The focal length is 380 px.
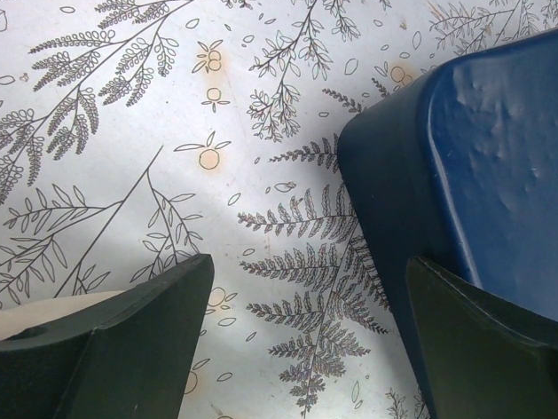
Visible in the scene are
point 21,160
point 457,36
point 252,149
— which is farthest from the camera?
point 457,36

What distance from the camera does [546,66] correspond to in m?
0.13

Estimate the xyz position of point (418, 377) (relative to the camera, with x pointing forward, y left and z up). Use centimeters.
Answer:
(17.7, -6.7, -8.1)

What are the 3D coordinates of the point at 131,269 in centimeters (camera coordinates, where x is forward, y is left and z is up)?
(14.7, 5.4, -2.2)

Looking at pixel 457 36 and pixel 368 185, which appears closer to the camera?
pixel 368 185

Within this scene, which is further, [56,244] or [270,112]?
[270,112]

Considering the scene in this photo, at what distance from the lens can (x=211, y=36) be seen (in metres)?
0.16

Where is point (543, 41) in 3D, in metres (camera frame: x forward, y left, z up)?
(0.131, -0.097, 0.062)

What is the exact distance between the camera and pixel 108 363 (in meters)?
0.08

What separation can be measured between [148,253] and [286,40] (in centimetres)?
11.0

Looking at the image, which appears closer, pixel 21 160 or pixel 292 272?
pixel 21 160

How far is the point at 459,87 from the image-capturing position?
0.12m

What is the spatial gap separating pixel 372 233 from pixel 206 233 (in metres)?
0.07

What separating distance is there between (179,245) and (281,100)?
76mm

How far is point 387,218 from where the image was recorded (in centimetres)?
15.1

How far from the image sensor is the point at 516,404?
6.6 cm

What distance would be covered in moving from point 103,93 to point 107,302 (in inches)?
3.44

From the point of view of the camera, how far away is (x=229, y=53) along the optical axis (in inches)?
6.52

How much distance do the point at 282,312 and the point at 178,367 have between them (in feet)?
0.18

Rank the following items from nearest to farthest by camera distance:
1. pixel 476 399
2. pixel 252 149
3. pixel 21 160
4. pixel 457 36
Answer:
pixel 476 399 → pixel 21 160 → pixel 252 149 → pixel 457 36

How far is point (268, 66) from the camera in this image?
17.0 centimetres

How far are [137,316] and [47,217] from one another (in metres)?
0.07

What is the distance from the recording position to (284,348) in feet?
0.53
